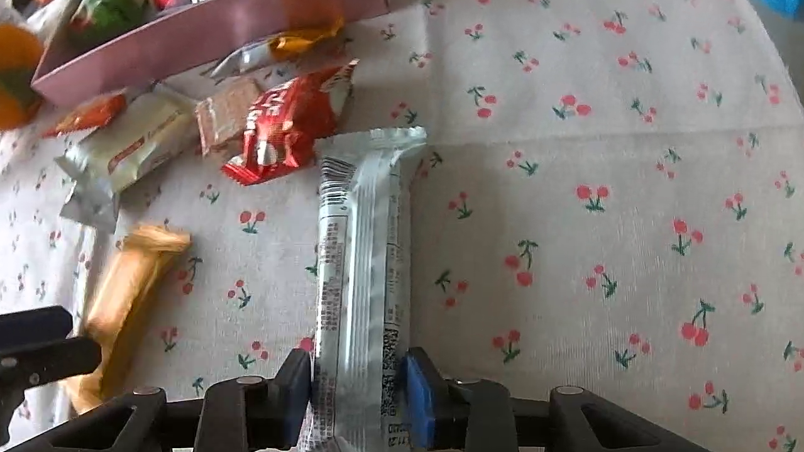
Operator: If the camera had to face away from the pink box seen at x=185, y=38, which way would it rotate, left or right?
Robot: right
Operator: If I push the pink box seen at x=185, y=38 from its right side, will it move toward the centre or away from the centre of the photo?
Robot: away from the centre
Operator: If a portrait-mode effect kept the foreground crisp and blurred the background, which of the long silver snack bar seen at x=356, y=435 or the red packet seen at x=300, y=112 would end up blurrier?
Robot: the red packet
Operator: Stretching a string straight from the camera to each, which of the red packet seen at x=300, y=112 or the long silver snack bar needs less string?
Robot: the long silver snack bar
